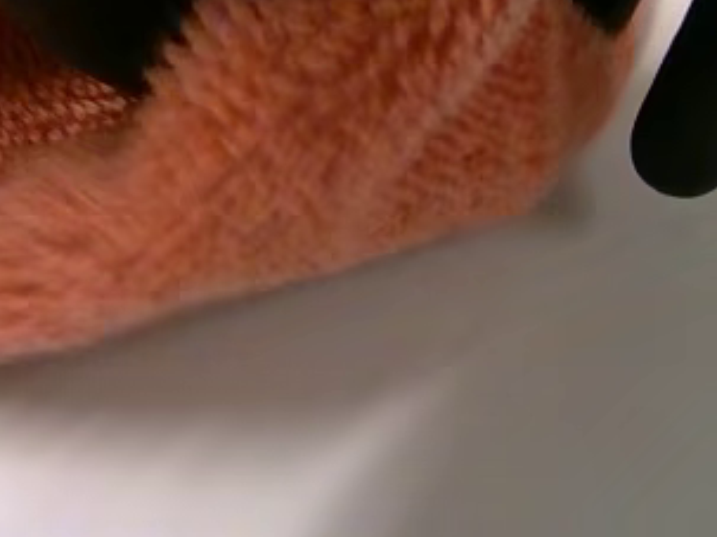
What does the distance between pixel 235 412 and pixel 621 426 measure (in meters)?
0.13

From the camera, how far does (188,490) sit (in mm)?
320

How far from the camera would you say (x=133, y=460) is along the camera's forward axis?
0.33 metres

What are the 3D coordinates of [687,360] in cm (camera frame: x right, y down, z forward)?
(11.2, 3.1, 31.8)

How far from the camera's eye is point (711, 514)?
287mm

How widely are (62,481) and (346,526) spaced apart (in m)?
0.10

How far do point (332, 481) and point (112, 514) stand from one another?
7.4cm

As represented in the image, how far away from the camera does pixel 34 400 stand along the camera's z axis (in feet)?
1.15

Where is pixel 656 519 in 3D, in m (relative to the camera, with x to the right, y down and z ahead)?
(0.091, 0.076, 0.289)

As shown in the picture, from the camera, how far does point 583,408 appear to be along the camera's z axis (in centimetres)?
31.5

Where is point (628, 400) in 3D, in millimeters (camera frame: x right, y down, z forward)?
(90, 44, 314)

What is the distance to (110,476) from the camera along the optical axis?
32.8cm

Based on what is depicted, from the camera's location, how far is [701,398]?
309 millimetres

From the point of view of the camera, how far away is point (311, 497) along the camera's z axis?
1.023 feet

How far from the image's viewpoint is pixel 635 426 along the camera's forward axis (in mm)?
308

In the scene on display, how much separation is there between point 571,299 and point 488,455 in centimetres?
6.8
